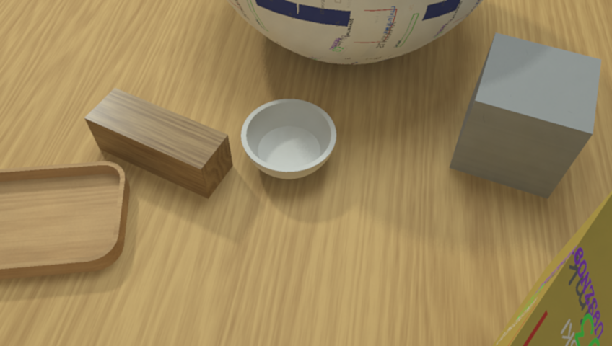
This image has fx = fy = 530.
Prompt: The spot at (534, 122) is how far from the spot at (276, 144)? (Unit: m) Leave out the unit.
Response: 0.134

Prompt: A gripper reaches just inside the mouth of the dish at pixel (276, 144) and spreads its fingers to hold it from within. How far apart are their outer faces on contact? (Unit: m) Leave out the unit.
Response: 0.046

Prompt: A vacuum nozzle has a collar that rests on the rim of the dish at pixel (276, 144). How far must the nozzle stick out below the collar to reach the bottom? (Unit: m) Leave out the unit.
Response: 0.014

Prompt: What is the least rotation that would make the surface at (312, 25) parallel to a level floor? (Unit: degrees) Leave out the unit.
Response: 78

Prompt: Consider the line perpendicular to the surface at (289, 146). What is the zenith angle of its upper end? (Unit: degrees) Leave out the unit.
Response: 0

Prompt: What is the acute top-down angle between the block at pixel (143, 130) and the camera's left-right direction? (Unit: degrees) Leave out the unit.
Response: 27

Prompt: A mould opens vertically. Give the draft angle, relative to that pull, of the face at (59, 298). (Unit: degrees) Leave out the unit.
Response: 90

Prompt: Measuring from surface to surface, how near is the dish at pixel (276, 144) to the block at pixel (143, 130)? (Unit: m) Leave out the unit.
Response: 0.007

